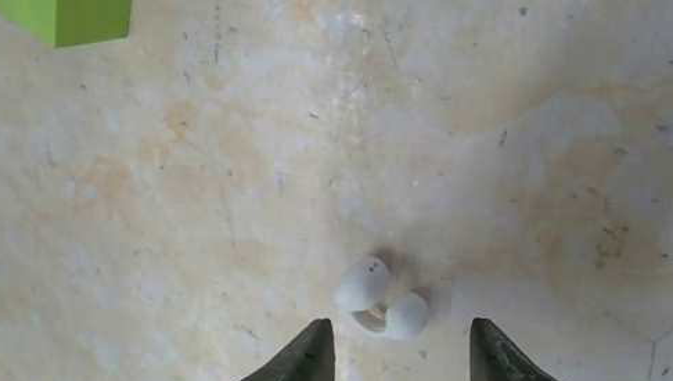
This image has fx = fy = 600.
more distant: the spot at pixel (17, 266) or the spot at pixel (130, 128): spot at pixel (17, 266)
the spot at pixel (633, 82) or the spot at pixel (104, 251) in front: spot at pixel (633, 82)
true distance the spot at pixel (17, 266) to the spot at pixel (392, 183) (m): 0.202
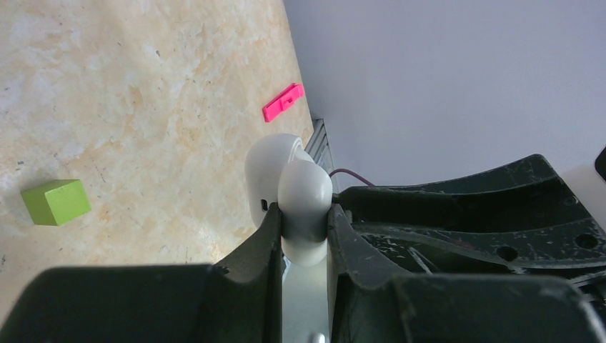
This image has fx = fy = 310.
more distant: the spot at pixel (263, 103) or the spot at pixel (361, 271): spot at pixel (263, 103)
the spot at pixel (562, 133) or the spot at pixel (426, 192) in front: spot at pixel (426, 192)
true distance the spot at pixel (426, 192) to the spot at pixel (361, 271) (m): 0.120
